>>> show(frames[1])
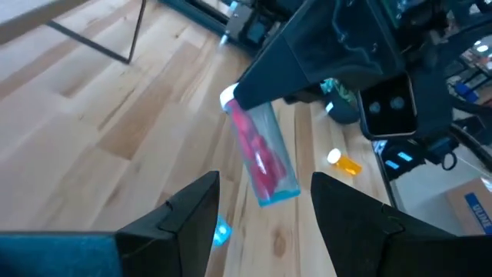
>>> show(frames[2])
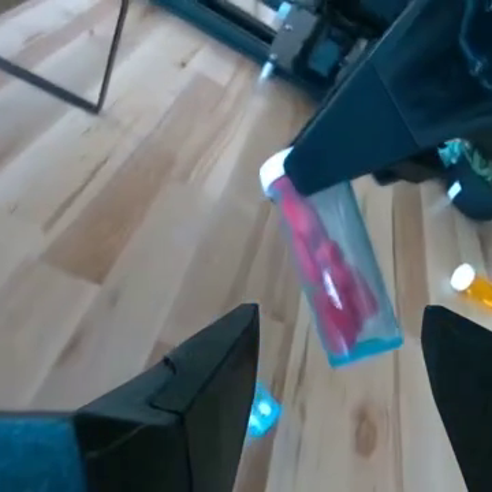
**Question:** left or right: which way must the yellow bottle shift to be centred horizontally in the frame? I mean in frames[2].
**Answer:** left

